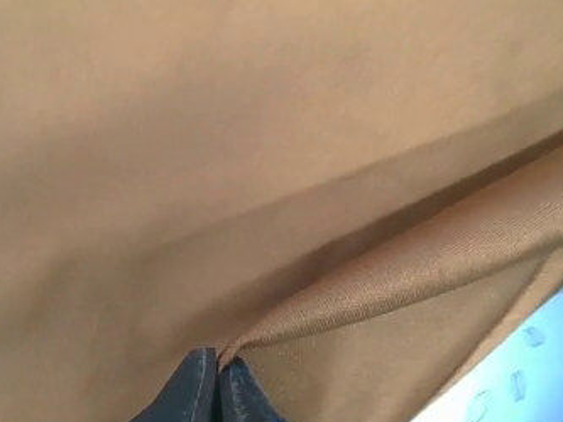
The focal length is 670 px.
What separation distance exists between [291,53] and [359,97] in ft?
0.068

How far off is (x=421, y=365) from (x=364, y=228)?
4.3 cm

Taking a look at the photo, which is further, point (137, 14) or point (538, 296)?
point (538, 296)

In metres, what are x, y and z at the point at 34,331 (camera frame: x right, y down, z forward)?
(-0.067, 0.033, 0.173)

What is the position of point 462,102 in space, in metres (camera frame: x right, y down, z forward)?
(0.047, -0.028, 0.181)

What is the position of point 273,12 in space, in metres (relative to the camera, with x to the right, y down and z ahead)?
(-0.003, -0.049, 0.173)

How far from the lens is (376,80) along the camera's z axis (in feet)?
0.584

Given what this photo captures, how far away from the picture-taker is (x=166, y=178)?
6.84 inches

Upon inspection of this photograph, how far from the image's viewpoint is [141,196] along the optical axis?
0.173 metres

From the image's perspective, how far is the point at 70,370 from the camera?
0.176 m

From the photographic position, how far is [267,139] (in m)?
0.176

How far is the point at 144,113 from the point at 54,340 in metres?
0.066

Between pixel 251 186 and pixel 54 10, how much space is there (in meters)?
0.065

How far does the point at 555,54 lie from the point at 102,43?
0.382 ft

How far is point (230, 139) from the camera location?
17.5 cm

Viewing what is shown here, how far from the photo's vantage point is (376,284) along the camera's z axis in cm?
17.3

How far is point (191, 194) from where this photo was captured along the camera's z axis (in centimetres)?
17.5

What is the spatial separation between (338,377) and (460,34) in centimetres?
9.6

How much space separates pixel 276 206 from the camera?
0.178 meters
